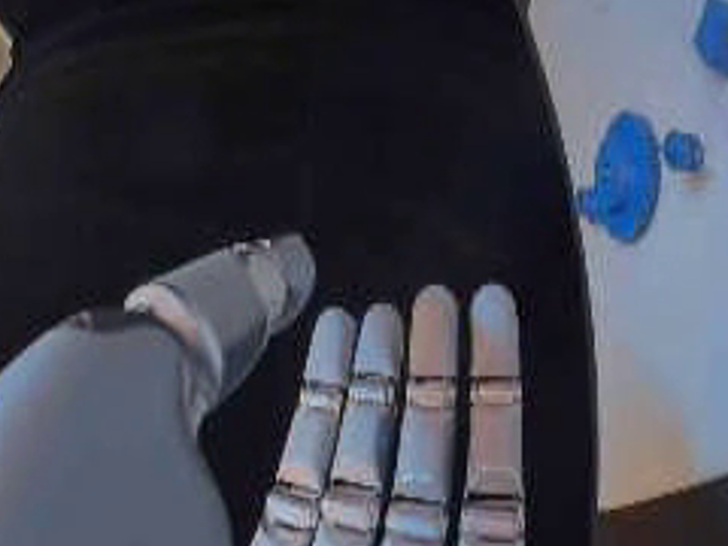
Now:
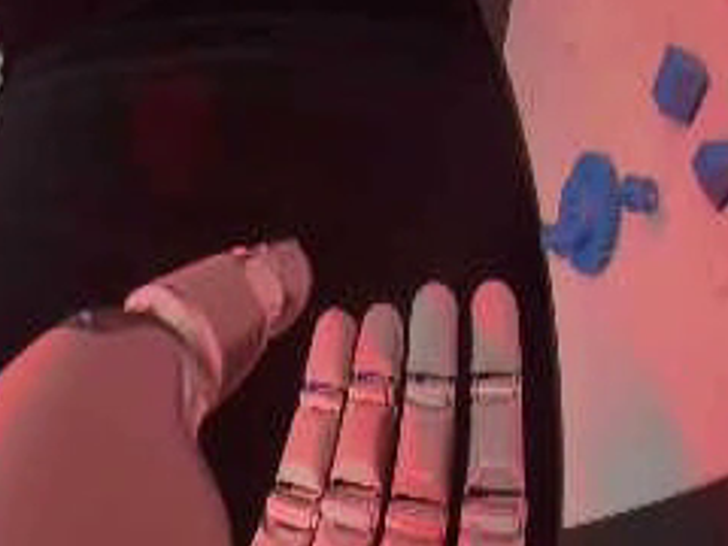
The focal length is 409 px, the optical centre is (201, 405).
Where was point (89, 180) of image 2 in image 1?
[101, 162]
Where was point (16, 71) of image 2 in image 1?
[26, 55]
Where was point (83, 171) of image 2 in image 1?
[95, 153]
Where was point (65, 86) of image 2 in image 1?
[75, 69]
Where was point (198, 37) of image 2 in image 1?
[210, 16]
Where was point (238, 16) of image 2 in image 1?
out of view
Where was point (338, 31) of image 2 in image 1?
[352, 6]
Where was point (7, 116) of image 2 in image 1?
[17, 101]
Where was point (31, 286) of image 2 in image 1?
[44, 270]
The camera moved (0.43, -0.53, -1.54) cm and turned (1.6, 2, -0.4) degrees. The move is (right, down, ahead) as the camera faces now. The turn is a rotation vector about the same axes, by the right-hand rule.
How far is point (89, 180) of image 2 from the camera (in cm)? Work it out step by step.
Same point in image 1: (101, 162)
Lens distortion: too large to triangulate
Depth by eye ~ 95.2 cm
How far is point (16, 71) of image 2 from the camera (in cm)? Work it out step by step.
Same point in image 1: (26, 55)
Lens distortion: too large to triangulate
Depth by eye ~ 135.8 cm
